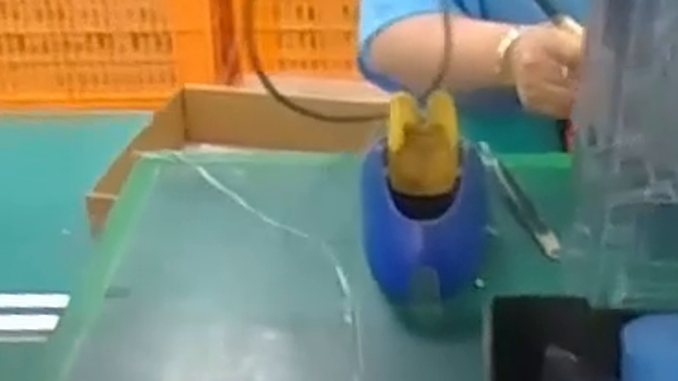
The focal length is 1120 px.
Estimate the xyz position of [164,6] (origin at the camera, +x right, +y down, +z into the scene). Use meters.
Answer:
(-0.284, -0.302, 1.856)

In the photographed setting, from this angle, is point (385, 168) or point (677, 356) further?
point (385, 168)

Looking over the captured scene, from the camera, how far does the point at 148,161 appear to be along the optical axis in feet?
2.471

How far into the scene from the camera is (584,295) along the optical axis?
0.431m

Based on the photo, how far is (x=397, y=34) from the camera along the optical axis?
1.070 meters

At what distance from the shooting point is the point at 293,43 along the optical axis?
1.861 meters

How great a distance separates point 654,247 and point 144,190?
0.394 metres

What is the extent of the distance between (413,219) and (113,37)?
1.363m

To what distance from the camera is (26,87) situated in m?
1.948

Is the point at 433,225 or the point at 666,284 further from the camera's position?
the point at 433,225

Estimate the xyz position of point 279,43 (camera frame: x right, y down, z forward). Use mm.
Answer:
(-98, -244, 1861)

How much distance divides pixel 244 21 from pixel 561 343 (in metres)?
1.471

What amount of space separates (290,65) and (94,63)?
0.329 metres

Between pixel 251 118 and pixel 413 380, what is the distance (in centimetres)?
50.2

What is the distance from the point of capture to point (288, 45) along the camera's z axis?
1.861 metres

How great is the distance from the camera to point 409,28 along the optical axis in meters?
1.061

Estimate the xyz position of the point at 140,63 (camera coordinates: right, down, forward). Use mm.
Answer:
(-331, -214, 1909)

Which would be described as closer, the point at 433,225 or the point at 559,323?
the point at 559,323

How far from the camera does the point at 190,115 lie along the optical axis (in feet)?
3.243

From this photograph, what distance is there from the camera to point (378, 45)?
1.091 metres

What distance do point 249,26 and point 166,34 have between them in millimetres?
142
